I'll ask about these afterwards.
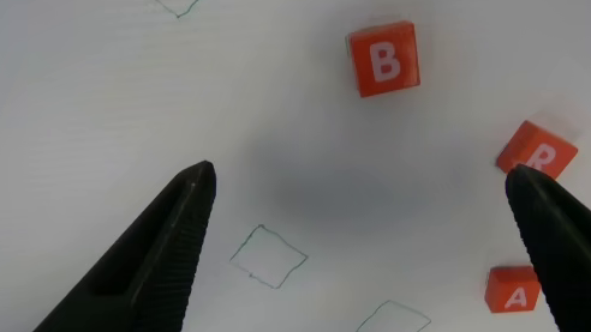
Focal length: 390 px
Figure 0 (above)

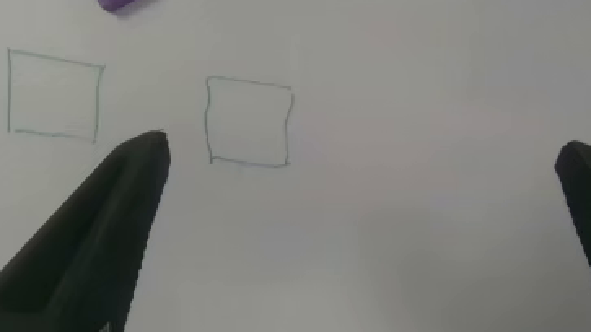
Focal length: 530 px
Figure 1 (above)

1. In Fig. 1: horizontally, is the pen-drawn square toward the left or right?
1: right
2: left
2
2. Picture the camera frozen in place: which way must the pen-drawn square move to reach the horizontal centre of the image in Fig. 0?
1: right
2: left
2
